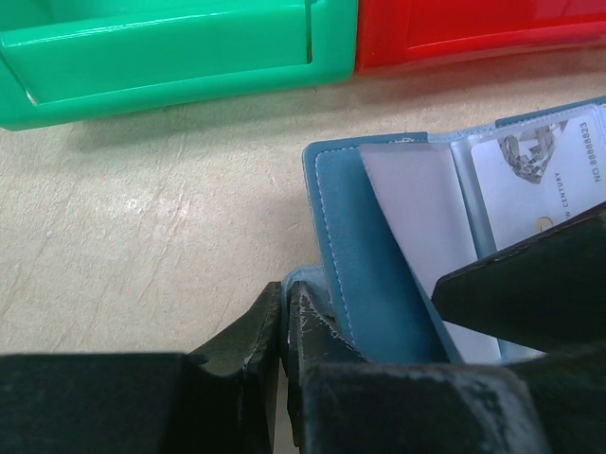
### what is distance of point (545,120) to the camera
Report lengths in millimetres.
152 mm

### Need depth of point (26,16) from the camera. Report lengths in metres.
0.126 m

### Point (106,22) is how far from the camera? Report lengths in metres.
0.106 m

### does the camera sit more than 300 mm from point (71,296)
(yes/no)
No

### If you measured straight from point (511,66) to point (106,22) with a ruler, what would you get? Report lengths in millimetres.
161 mm

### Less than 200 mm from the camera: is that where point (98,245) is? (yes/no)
Yes

